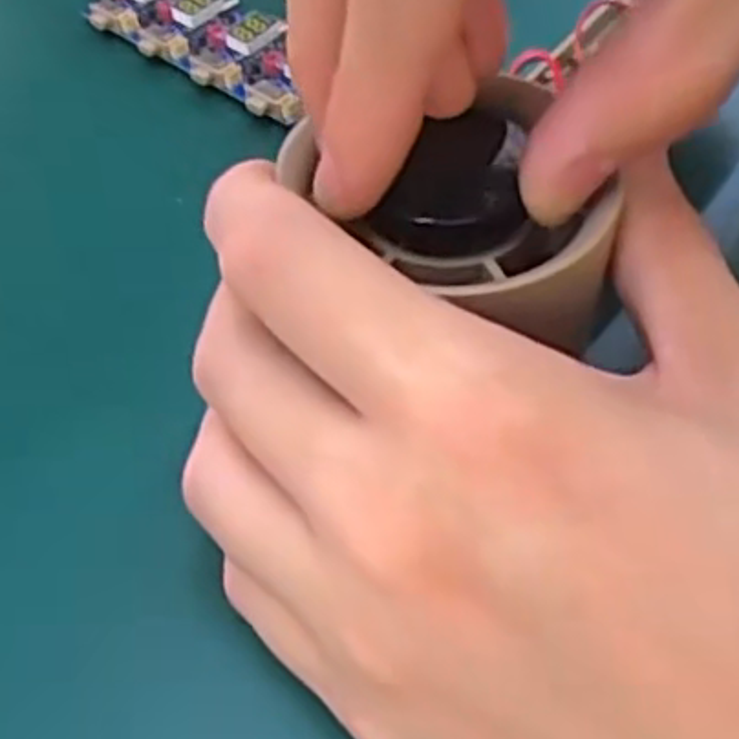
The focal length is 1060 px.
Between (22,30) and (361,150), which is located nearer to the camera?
(361,150)

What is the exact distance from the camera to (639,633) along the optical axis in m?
0.14

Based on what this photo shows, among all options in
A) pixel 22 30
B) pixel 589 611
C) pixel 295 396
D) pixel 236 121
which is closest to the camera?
pixel 589 611

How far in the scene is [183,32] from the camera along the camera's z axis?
0.947 ft

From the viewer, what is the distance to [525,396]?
0.14 metres

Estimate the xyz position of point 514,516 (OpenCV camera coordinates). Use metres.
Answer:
(0.019, 0.019, 0.141)

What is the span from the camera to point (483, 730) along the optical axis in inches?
5.92

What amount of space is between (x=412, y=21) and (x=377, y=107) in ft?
0.05

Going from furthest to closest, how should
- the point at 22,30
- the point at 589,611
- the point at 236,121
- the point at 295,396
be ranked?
1. the point at 22,30
2. the point at 236,121
3. the point at 295,396
4. the point at 589,611

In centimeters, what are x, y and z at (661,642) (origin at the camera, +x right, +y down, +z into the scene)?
(3.6, 3.4, 13.7)

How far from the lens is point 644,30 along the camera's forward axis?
15.6 cm

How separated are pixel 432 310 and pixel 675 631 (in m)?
0.05

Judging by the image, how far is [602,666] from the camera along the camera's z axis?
140 mm

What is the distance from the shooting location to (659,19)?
15.5cm

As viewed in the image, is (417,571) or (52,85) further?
(52,85)

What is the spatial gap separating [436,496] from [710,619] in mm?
37

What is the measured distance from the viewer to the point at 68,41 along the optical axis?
0.30 meters

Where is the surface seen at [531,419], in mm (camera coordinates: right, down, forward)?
(21, 7, 143)

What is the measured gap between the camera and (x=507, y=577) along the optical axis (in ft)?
0.47

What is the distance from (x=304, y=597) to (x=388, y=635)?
0.02 m

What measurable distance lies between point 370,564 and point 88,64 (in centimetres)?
20.5

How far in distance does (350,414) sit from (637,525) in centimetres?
4.2

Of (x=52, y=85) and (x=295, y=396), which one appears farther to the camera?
(x=52, y=85)
